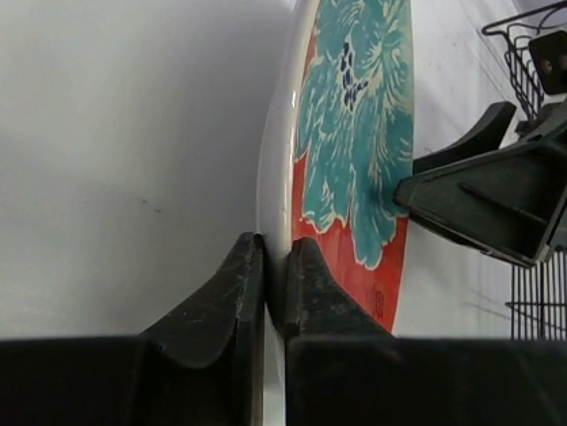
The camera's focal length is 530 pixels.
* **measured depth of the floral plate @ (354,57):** 9.4 in
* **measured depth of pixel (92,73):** 7.2 in
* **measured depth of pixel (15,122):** 6.4 in
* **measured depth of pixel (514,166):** 10.7 in
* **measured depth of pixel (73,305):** 6.9 in
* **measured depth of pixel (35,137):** 6.6 in
